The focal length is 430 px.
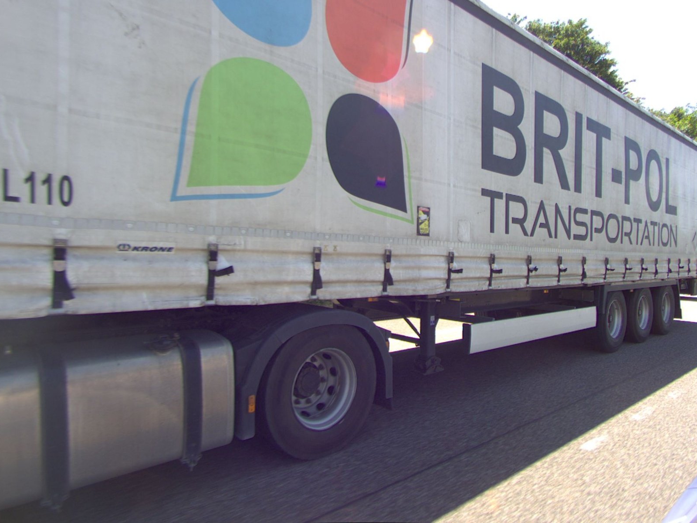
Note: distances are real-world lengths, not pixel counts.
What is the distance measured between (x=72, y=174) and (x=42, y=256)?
505 mm

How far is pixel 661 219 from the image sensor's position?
756cm

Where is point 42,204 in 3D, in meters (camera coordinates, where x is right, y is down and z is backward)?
(-1.47, -0.27, -2.15)

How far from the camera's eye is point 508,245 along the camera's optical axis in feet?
14.9

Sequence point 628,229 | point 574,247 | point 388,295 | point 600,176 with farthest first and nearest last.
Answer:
point 628,229
point 600,176
point 574,247
point 388,295

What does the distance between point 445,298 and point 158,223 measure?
3104mm

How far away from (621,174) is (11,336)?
7518mm

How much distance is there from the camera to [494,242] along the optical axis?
14.5 feet

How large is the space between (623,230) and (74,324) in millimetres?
7091

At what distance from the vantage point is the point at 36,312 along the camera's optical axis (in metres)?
2.17

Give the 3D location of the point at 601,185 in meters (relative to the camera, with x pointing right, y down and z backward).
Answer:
(3.66, -1.05, -6.05)

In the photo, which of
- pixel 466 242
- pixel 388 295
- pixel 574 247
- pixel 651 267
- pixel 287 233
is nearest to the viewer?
pixel 287 233

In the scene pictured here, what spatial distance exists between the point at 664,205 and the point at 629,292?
2.00 metres

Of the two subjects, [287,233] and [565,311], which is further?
[565,311]

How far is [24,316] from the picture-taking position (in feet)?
7.05

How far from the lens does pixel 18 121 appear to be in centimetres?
212

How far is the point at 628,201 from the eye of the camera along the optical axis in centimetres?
664

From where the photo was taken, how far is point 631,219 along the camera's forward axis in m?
6.65

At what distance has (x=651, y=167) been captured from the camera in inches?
286

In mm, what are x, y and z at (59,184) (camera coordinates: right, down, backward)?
(-1416, -367, -2194)

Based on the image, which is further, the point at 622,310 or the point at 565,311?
the point at 622,310

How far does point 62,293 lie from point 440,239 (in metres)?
2.75
